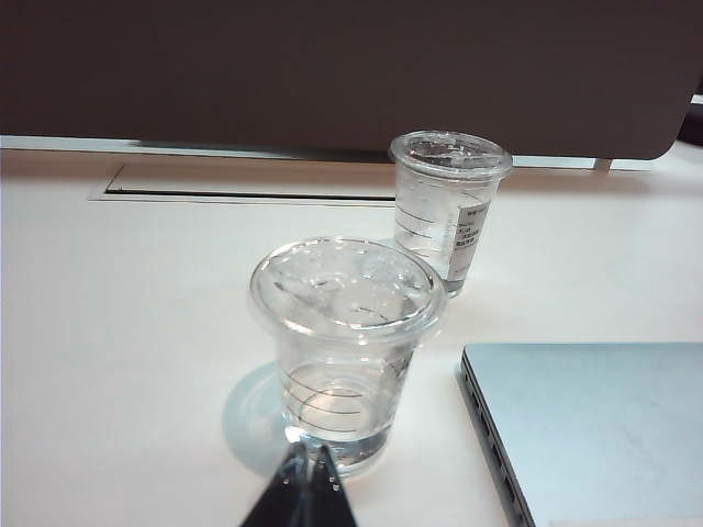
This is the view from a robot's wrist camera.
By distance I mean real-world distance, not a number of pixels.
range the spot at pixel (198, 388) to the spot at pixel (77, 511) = 9.4 cm.
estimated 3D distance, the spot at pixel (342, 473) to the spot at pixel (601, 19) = 63.8 cm.
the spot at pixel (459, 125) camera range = 69.2 cm.
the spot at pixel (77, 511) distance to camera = 24.6 cm.
